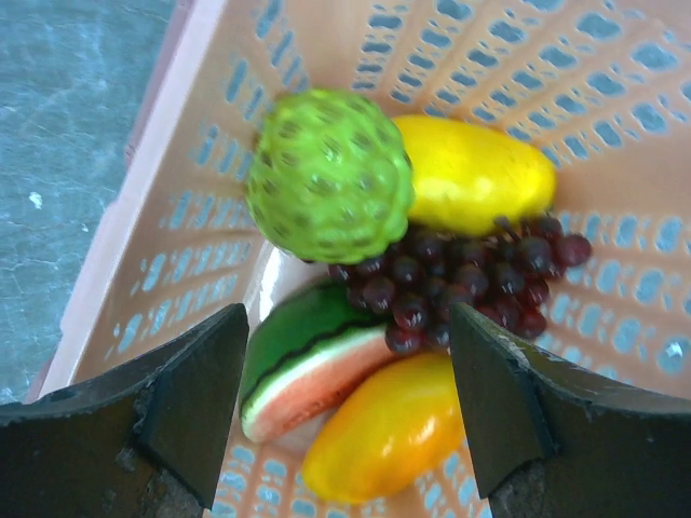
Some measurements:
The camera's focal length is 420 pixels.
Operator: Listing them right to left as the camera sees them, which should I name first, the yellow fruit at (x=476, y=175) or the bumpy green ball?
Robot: The yellow fruit.
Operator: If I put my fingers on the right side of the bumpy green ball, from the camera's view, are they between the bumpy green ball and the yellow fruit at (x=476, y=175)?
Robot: Yes.
